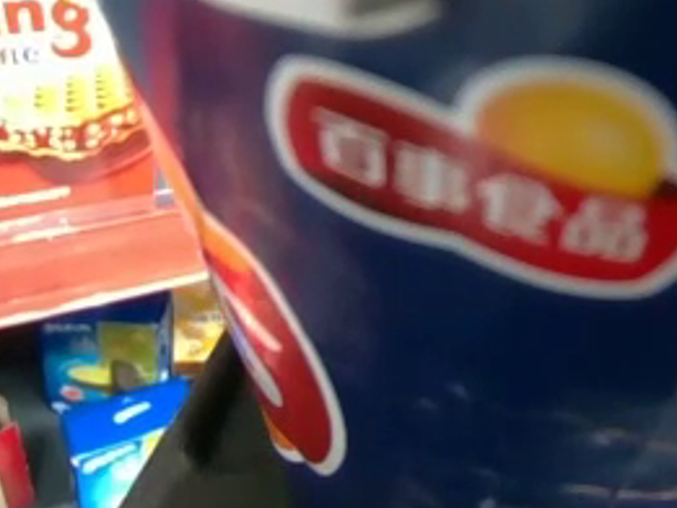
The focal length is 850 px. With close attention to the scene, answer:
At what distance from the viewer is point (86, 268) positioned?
0.421 meters

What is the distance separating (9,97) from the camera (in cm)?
35.8

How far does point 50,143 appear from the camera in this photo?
37.9cm

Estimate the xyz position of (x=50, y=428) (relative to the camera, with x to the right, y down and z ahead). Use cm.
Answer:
(-25.0, 15.5, 79.9)

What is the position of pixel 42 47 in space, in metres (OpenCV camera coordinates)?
(-0.113, -0.080, 0.350)

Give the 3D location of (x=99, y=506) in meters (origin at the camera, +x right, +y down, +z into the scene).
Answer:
(-0.180, 0.195, 0.691)

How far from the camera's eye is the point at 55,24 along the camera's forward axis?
0.345 m

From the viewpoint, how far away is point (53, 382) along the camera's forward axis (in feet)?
2.605

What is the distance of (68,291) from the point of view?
420 mm

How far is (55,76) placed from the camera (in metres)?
0.359

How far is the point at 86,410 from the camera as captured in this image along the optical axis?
672mm

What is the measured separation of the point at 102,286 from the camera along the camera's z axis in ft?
1.394
